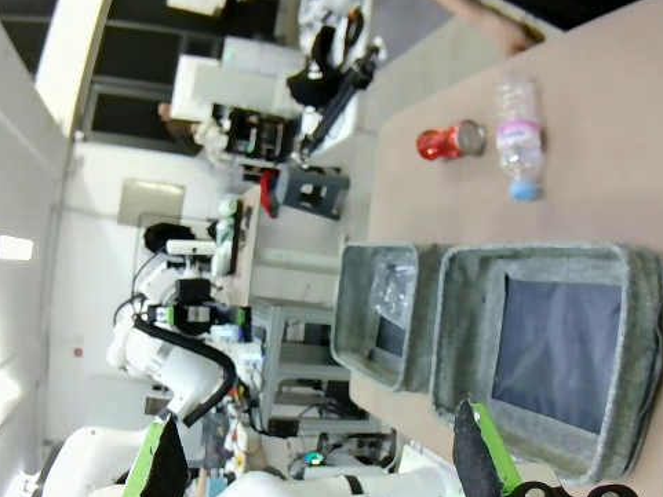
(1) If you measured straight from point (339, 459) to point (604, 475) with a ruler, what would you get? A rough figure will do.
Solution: About 238cm.
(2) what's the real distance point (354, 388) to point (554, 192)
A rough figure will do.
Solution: About 62cm.
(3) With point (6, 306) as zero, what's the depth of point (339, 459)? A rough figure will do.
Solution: About -107cm.
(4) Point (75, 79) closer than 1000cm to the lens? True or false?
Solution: True.
